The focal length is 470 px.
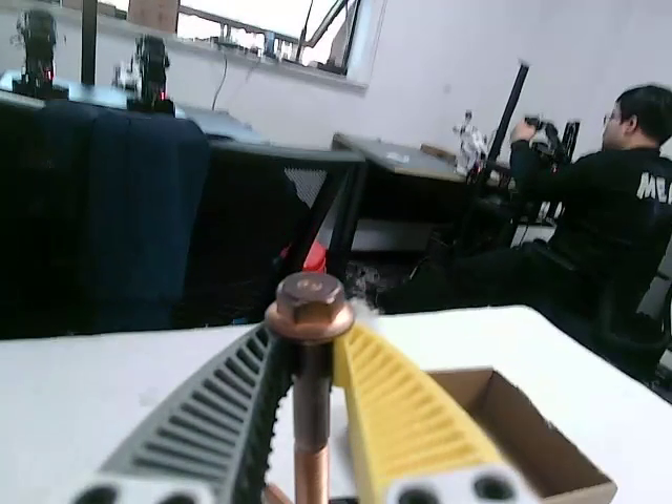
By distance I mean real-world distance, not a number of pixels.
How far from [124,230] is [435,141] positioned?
256.3 centimetres

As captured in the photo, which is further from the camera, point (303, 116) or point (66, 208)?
point (303, 116)

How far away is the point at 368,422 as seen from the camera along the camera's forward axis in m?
0.09

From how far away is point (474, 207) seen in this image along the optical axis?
2.14m

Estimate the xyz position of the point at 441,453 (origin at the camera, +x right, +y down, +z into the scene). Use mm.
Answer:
(18, 34, 81)

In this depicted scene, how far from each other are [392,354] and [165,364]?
0.41 meters

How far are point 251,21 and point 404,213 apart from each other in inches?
47.51

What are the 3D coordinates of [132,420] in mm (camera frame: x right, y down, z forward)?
(-166, 136, 385)

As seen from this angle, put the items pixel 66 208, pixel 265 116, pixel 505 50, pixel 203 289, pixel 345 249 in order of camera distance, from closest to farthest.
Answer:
pixel 66 208
pixel 203 289
pixel 345 249
pixel 265 116
pixel 505 50

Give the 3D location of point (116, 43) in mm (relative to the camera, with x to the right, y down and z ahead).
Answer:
(-971, -916, 2082)

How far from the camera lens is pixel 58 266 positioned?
20.85 inches

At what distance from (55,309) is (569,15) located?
3.24 meters

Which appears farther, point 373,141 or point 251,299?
point 373,141

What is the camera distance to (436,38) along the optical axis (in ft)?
8.72

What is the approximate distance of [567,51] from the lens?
2900 millimetres

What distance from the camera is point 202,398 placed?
0.09 m

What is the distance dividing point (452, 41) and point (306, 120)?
96.5 centimetres

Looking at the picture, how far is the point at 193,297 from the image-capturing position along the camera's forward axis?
0.74 meters

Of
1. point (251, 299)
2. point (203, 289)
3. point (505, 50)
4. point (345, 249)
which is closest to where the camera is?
point (203, 289)

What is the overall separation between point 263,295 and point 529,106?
8.742ft

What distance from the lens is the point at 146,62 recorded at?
1.21m

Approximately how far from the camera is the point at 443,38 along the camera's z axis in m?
2.68

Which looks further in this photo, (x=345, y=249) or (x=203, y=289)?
(x=345, y=249)
